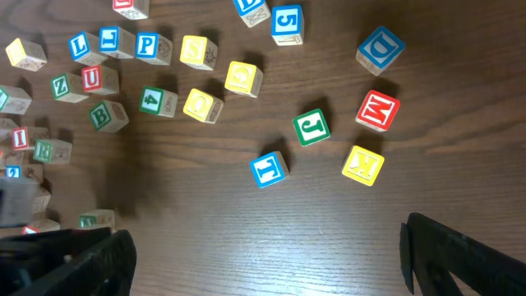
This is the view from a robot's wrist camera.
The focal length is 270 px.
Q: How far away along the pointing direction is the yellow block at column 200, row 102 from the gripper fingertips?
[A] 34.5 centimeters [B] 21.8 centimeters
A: B
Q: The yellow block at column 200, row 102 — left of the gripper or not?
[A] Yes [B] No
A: A
